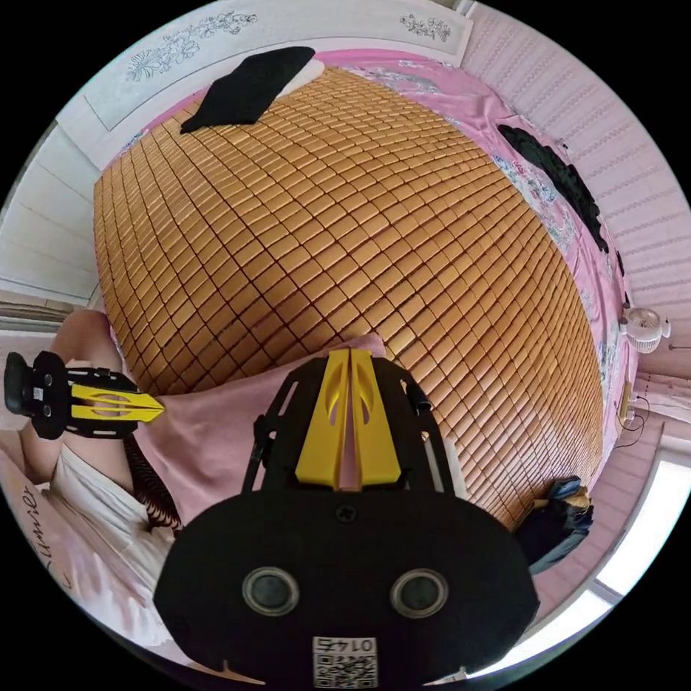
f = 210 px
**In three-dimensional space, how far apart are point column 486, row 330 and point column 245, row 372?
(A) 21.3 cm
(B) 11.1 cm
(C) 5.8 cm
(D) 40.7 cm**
(D) 40.7 cm

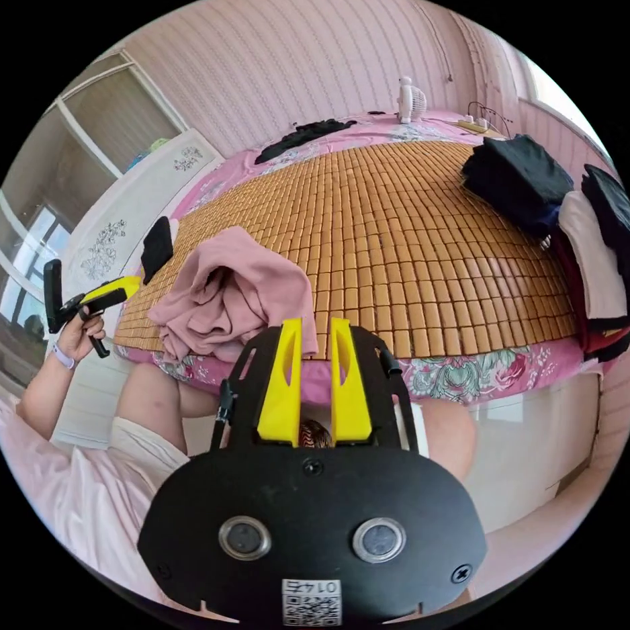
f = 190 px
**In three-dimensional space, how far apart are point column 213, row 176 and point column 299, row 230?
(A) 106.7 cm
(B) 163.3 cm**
(B) 163.3 cm

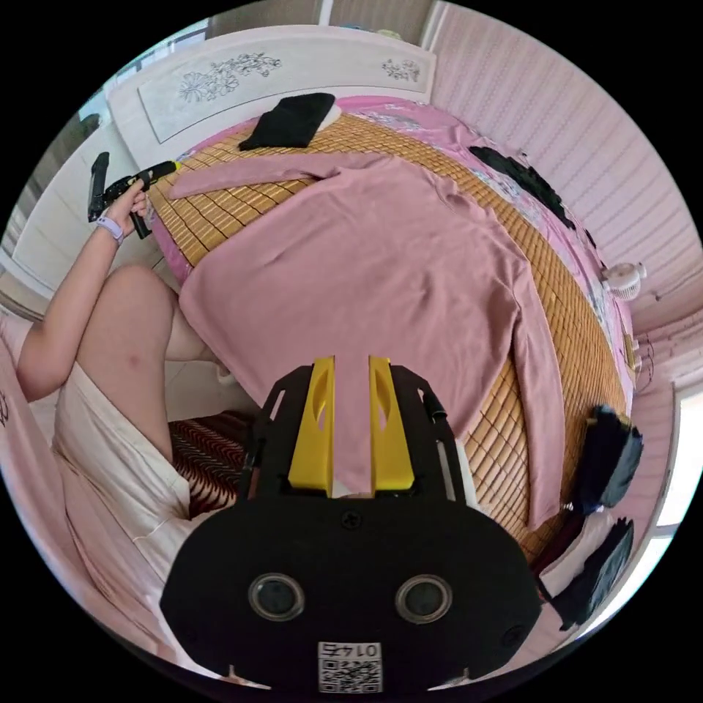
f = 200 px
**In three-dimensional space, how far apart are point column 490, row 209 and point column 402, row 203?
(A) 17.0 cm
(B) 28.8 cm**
(B) 28.8 cm

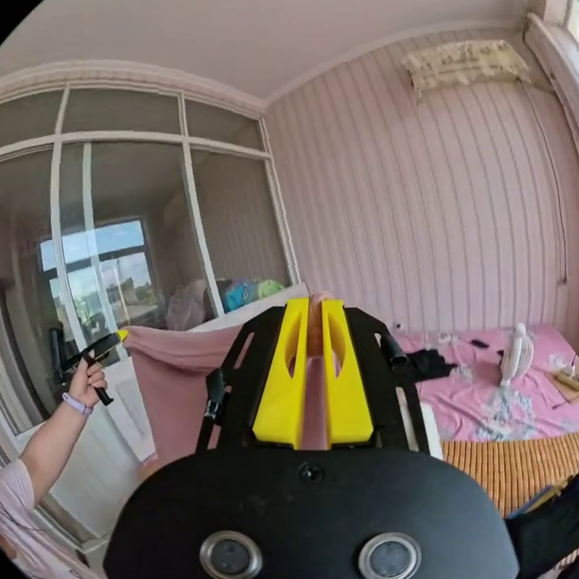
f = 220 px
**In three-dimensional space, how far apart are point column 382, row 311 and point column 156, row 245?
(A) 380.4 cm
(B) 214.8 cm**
(B) 214.8 cm

